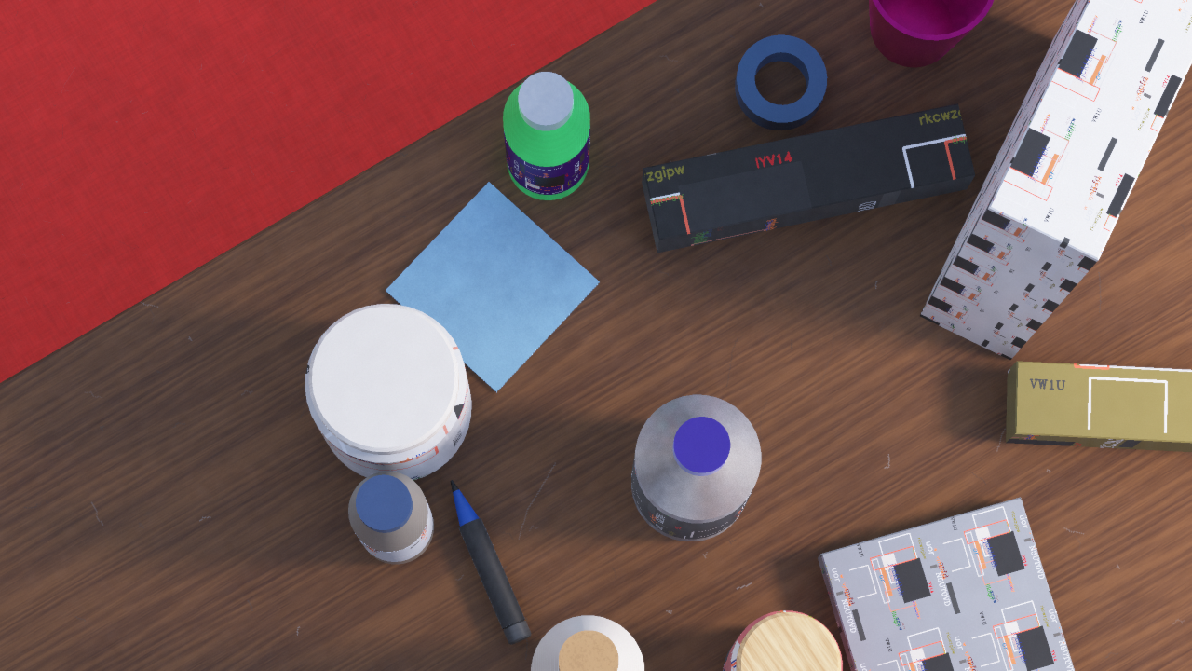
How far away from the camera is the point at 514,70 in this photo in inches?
102.66

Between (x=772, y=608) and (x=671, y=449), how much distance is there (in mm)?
168

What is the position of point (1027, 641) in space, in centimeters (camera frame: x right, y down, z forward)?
(24.4, 17.3, 165.2)

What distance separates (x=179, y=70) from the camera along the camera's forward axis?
2605mm

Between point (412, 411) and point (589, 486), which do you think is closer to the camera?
point (412, 411)

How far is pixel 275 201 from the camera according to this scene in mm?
2585

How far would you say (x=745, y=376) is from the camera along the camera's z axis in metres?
1.702

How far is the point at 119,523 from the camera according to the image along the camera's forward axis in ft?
5.527

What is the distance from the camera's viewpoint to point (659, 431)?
1.571 meters

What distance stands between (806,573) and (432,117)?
39.79 inches

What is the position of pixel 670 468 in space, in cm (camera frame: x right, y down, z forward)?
(4.0, 7.1, 155.8)

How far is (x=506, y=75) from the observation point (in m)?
2.607

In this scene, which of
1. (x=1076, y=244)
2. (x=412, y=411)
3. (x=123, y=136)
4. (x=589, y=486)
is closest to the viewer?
(x=1076, y=244)

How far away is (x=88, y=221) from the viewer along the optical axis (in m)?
2.580

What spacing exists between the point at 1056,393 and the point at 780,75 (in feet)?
0.826

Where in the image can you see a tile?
(494, 285)

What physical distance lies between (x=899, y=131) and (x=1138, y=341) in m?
0.188

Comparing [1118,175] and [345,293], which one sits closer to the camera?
[1118,175]
